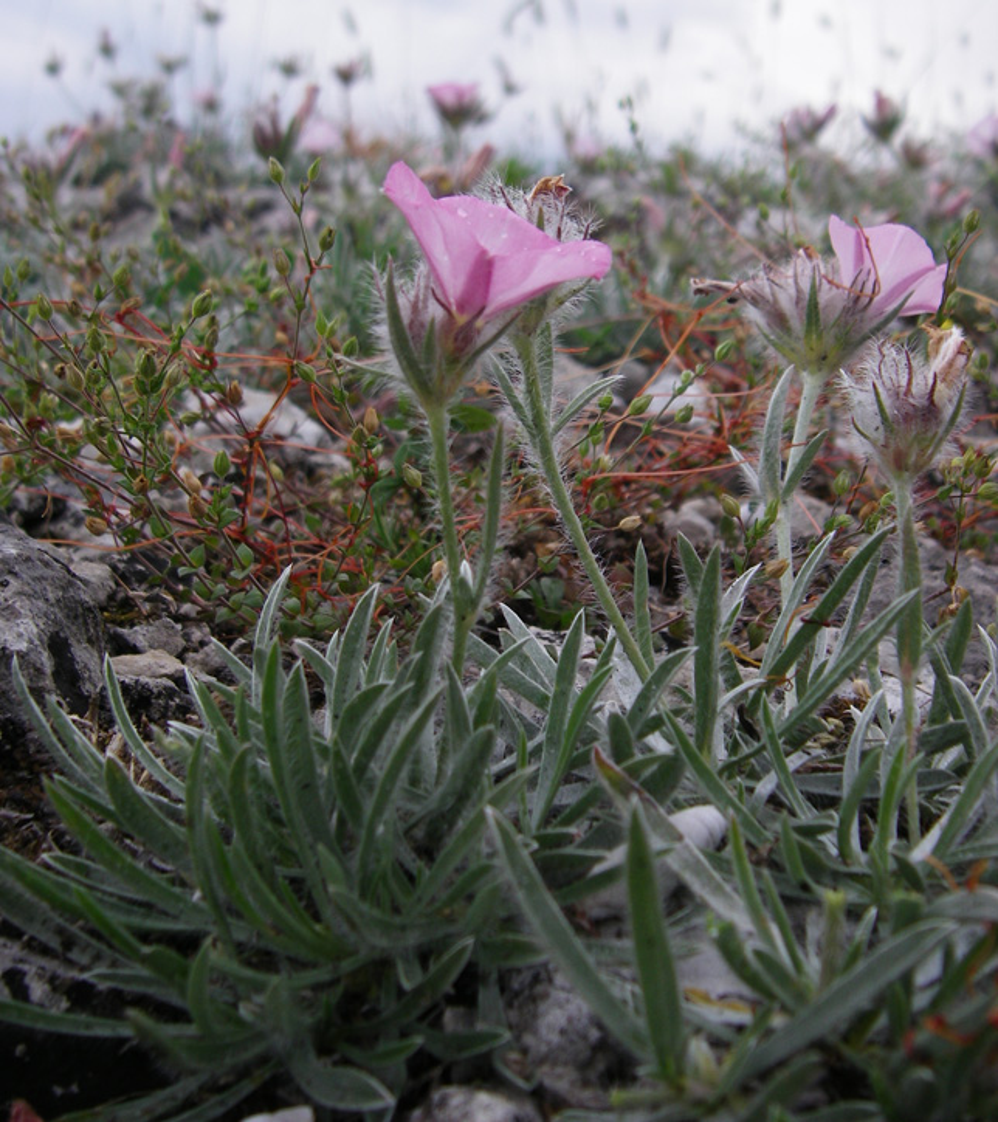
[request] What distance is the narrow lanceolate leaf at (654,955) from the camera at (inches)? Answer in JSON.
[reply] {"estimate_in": 7.7}
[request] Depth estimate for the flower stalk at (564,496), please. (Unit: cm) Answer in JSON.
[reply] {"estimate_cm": 24.9}
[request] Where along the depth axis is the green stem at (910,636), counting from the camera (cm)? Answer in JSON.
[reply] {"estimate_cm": 23.7}
